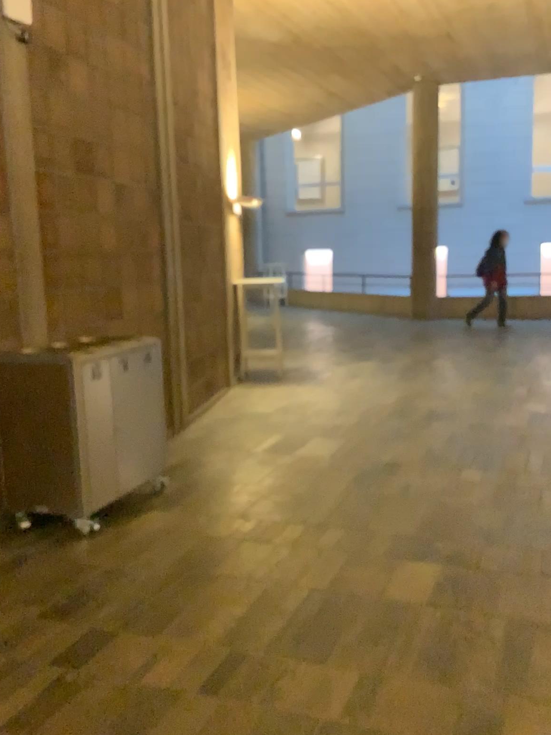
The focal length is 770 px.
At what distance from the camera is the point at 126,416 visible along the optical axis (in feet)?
15.5

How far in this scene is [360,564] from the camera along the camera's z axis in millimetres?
3719

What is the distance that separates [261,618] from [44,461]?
1.74 metres

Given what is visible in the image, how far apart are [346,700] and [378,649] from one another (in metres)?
0.35

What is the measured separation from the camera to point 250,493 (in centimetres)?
478

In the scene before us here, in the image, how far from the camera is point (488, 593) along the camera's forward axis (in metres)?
3.37

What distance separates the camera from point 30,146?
453cm

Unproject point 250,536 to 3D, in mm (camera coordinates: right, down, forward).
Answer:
(-135, 906, 4117)

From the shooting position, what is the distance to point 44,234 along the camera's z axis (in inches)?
185

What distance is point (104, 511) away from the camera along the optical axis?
4.58 metres

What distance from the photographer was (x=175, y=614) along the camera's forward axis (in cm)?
327

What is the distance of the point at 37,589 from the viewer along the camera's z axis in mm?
3568

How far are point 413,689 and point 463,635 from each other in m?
0.44

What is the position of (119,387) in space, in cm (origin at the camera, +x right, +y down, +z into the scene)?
(-94, 12, 462)

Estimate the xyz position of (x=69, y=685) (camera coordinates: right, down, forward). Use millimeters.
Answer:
(-739, 1141, 2770)
